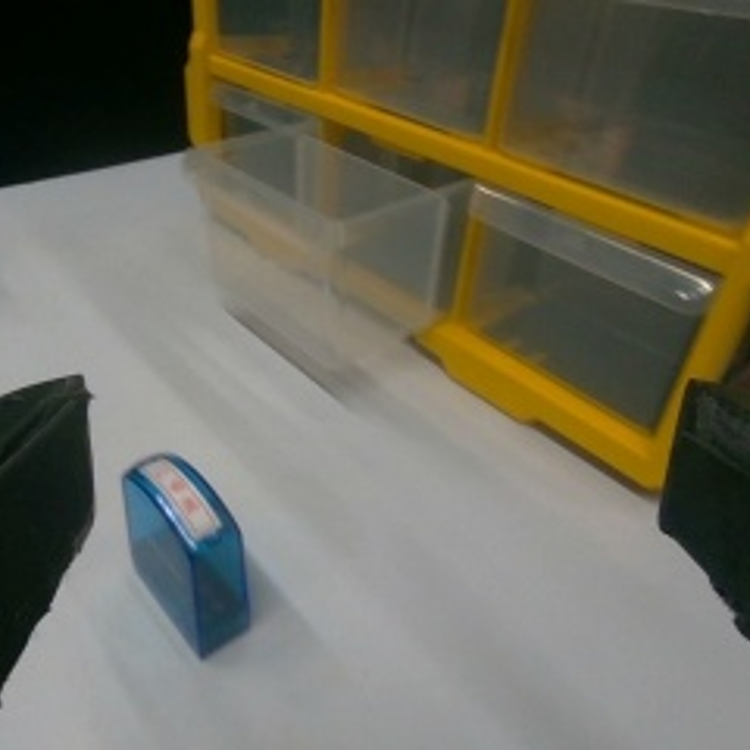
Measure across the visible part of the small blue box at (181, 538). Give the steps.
Actual size ≈ 7.0 cm
Edge pixels: (133, 466), (242, 630)
Size in pixels = √((242 − 133)² + (630 − 466)²) = 197 px
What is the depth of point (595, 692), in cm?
22.7
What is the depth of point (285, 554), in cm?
27.2
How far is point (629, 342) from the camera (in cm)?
29.0
